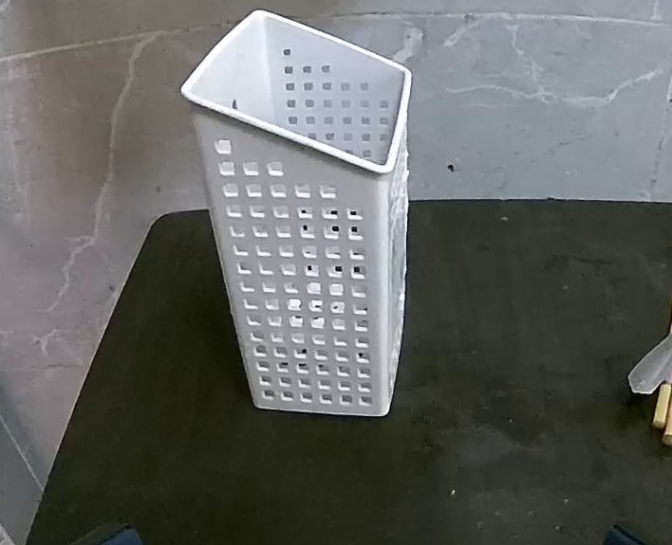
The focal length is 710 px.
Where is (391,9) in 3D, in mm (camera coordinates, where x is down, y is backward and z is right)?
(-170, -434, 33)

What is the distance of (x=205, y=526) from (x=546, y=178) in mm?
337

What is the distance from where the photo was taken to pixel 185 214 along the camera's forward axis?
1.742ft

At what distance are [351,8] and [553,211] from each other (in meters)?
0.202

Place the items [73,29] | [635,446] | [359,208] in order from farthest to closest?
1. [73,29]
2. [635,446]
3. [359,208]

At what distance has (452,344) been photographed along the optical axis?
395 millimetres

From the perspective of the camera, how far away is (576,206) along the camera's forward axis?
497mm

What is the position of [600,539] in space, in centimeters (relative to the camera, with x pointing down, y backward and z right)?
(11.9, -28.8, 11.9)

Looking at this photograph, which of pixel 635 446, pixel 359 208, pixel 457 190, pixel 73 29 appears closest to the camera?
pixel 359 208

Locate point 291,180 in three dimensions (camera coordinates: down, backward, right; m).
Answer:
(-0.035, -0.272, -0.017)

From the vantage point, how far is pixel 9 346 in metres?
0.632

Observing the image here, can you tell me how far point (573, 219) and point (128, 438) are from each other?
32.9cm

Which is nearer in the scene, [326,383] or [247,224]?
[247,224]

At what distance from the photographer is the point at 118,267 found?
0.572 metres

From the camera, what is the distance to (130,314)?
0.442 m

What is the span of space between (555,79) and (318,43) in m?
0.186

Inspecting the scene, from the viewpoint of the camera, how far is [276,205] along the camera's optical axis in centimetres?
27.9

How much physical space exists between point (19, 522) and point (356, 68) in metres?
0.654

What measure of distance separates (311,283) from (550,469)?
0.146 metres

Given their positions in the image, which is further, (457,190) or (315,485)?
(457,190)

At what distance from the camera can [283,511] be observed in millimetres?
317

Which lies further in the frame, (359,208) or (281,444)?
(281,444)

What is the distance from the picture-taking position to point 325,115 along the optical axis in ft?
1.210
